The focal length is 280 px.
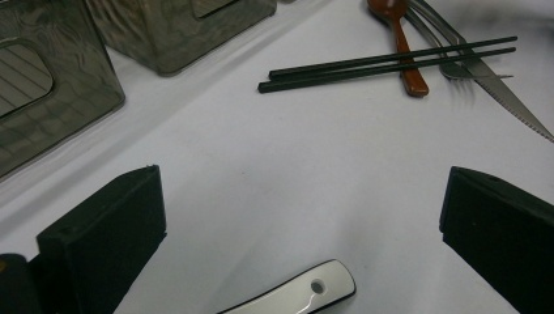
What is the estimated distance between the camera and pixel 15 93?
13.6cm

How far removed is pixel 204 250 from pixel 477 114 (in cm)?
21.9

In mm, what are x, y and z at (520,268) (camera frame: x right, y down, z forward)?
(55, 25, 64)

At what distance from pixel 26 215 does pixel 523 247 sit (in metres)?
0.196

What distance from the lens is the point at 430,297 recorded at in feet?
0.431

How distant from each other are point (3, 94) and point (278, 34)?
0.673ft

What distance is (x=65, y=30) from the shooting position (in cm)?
14.1

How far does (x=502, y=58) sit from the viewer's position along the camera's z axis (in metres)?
0.267

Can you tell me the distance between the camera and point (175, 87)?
20.8cm

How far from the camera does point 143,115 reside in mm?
188

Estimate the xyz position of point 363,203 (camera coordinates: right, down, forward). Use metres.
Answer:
(0.049, 0.026, 0.160)

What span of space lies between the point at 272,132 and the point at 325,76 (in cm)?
7.0

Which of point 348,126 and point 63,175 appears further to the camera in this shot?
point 348,126

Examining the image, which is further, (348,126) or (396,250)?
(348,126)

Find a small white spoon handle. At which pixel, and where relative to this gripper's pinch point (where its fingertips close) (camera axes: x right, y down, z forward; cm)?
(294, 297), offset (-0.2, 5.0, 0.2)

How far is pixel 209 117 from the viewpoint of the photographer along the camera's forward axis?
19.2cm

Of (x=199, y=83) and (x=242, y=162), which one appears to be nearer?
(x=242, y=162)

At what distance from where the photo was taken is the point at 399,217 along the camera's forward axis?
15.6 centimetres
